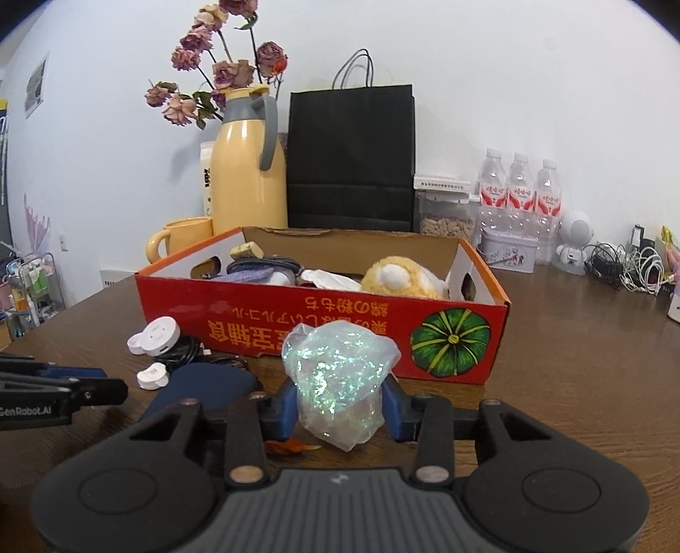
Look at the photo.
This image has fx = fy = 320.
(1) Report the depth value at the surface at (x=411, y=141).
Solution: I'd estimate 0.50 metres.
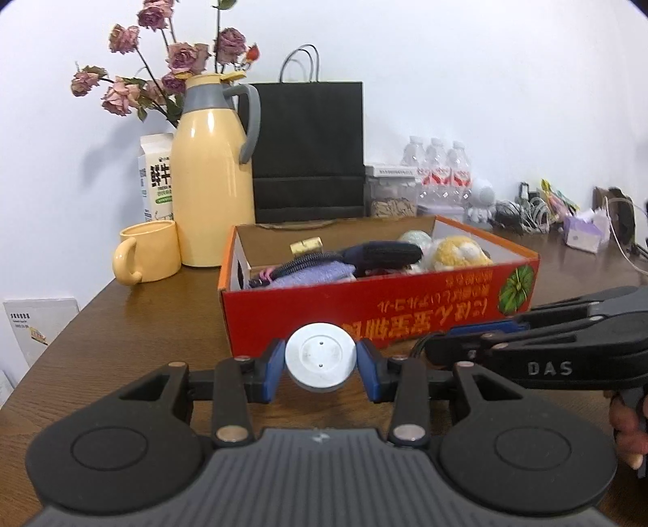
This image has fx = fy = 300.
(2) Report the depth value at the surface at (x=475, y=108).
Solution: I'd estimate 0.68 metres.
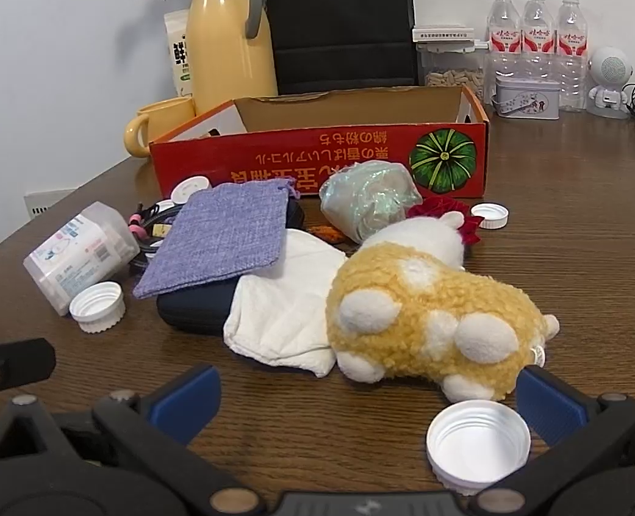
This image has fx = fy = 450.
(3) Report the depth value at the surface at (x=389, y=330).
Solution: I'd estimate 0.19 metres.
